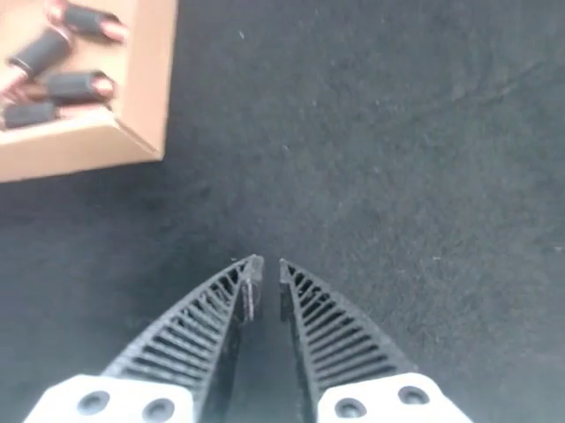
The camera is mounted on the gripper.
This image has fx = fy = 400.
How much distance lies between pixel column 253, row 43 and pixel column 116, row 229, point to point?
A: 9.1 cm
B: 6.0 cm
C: 13.9 cm
D: 3.9 cm
C
How much distance lies between pixel column 141, row 353 and pixel column 372, row 50, point to point?
A: 27.6 cm
B: 19.6 cm
B
How much distance lies between pixel column 138, row 152 and pixel column 514, row 377, point to point?
A: 21.0 cm
B: 60.2 cm
C: 35.6 cm
A
